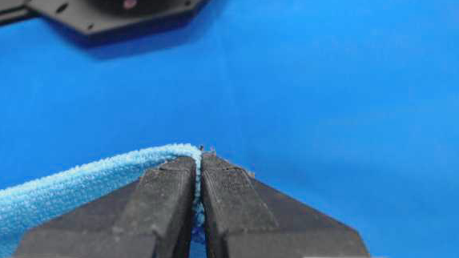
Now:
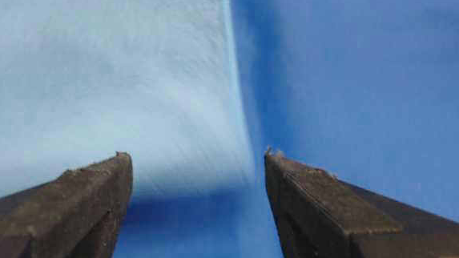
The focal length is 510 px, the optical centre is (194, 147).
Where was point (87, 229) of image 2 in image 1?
on the gripper
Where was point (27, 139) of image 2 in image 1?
out of view
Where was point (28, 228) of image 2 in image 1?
on the gripper
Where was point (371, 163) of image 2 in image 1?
out of view
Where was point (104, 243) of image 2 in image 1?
on the gripper
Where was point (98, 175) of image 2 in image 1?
on the gripper
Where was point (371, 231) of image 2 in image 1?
on the gripper
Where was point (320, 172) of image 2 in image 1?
on the gripper
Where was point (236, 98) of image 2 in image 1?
out of view
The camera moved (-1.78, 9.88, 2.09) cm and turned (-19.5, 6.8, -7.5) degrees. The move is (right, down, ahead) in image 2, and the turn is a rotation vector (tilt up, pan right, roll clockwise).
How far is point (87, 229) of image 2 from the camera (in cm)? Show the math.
Same point in image 1: it moves with the camera, so can't triangulate
Estimated depth ≈ 12.0 cm
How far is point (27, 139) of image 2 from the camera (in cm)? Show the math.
Same point in image 1: out of view, so can't triangulate
Estimated depth ≈ 22.0 cm
